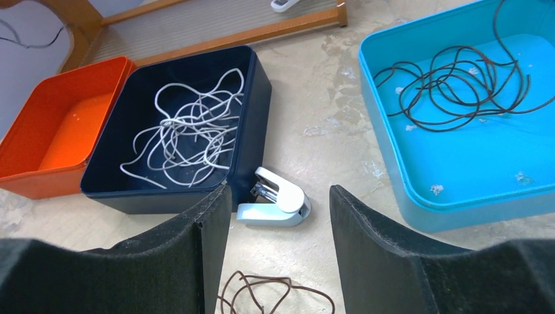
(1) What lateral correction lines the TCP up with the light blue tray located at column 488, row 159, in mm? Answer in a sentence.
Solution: The lateral shift required before the jaws line up with the light blue tray located at column 488, row 159 is 179 millimetres to the right.
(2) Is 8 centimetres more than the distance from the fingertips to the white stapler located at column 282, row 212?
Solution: no
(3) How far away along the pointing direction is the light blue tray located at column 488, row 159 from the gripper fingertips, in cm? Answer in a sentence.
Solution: The forward distance from the fingertips along the approach axis to the light blue tray located at column 488, row 159 is 7 centimetres.
